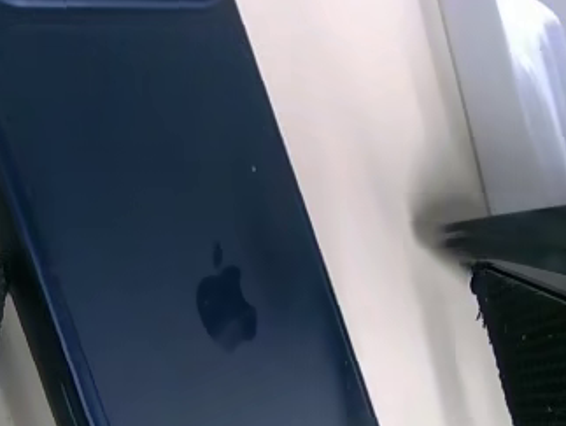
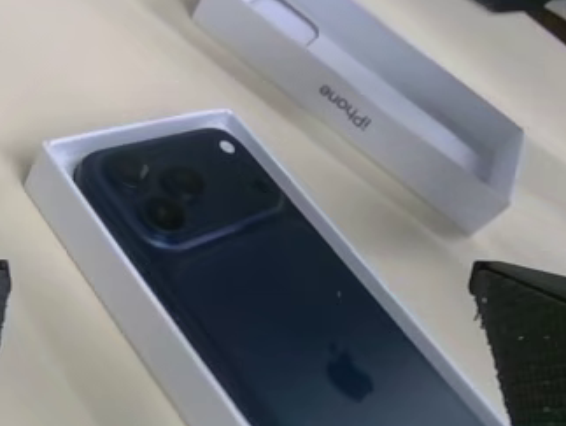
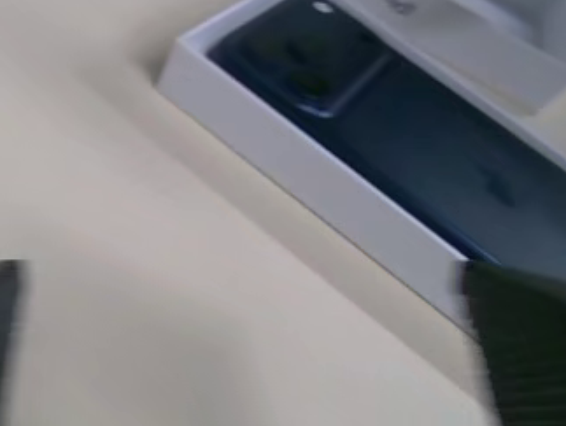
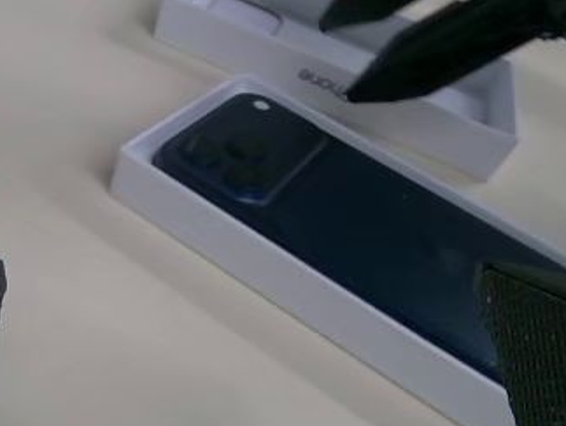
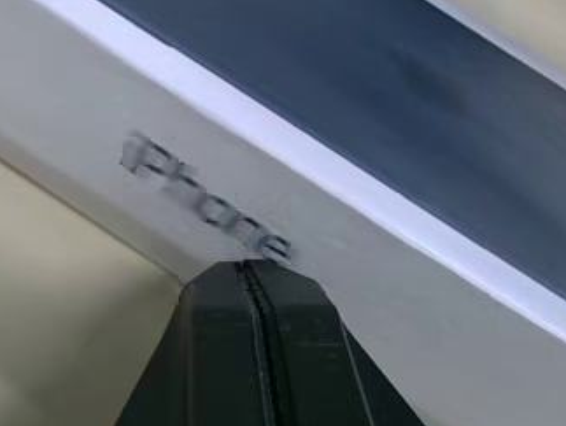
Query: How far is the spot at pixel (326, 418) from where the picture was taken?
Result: Its depth is about 6.4 cm.
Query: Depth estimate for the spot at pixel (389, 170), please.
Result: 9.8 cm.
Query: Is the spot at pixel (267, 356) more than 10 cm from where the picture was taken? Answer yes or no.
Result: no
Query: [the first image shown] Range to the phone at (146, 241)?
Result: It's roughly 10.4 cm from the lens.
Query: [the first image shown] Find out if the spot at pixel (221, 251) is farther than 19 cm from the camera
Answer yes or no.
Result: no
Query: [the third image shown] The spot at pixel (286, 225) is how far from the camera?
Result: Roughly 20.3 cm.
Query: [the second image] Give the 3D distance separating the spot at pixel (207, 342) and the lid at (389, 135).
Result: My estimate is 17.7 cm.
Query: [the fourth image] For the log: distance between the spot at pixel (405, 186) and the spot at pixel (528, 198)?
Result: Roughly 9.9 cm in a straight line.
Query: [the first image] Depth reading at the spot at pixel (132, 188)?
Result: About 10.4 cm from the camera.
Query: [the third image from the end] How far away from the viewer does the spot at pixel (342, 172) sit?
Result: That's 20.2 cm.
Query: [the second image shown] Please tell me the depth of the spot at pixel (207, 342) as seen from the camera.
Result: 19.3 cm.
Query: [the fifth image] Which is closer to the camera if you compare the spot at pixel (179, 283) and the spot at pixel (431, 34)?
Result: The spot at pixel (179, 283) is nearer.
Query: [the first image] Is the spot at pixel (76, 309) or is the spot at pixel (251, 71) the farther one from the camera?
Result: Looks like the spot at pixel (251, 71).
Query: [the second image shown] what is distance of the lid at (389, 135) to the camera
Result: Around 33.8 cm.
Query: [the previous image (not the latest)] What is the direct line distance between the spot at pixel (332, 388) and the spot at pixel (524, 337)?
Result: Looks like 11.8 cm.
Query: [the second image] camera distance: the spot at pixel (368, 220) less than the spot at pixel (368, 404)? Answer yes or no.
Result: no
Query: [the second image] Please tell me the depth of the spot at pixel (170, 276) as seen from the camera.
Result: Its depth is about 20.1 cm.
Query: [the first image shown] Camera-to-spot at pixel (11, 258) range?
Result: Depth: 9.0 cm.
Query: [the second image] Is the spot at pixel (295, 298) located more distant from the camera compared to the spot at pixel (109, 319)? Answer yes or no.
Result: yes
